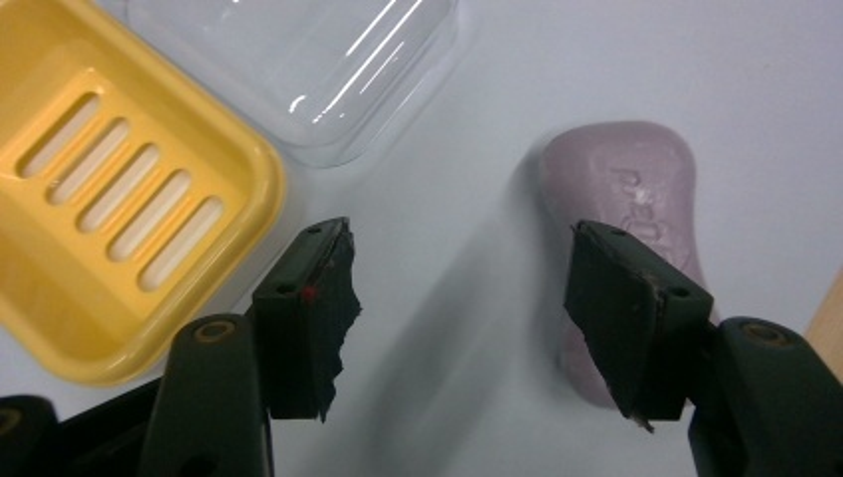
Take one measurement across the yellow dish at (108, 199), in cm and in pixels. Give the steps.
True size ≈ 10.7 cm
Edge pixels: (143, 44), (143, 368)
Apparent size = 368 - 44 = 324 px
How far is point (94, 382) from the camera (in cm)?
12.6
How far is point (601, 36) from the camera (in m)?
0.176
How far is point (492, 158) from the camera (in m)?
0.169
